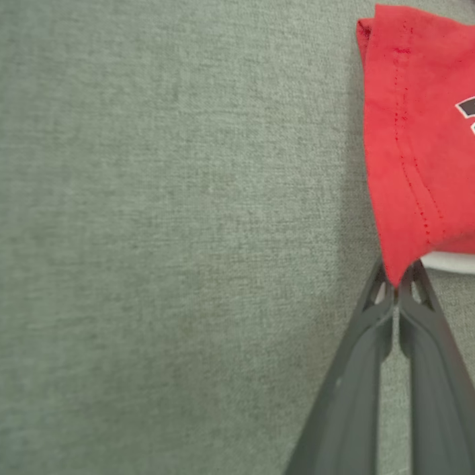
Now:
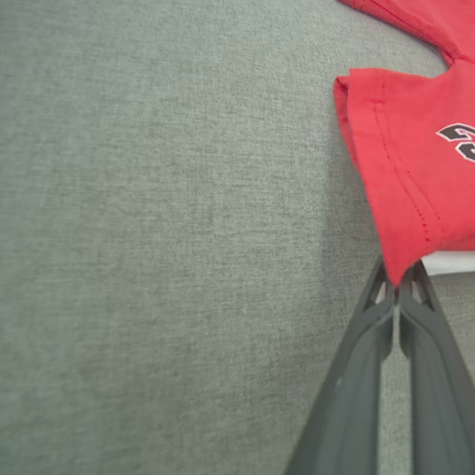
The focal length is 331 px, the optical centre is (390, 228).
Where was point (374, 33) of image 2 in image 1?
out of view
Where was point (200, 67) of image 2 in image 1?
out of view
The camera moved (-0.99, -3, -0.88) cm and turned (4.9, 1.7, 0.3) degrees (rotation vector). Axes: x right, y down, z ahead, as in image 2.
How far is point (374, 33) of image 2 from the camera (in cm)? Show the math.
Same point in image 1: out of view, so can't triangulate
Depth ≈ 21.1 cm
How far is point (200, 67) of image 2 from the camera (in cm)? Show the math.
Same point in image 1: out of view, so can't triangulate
Depth ≈ 14.2 cm
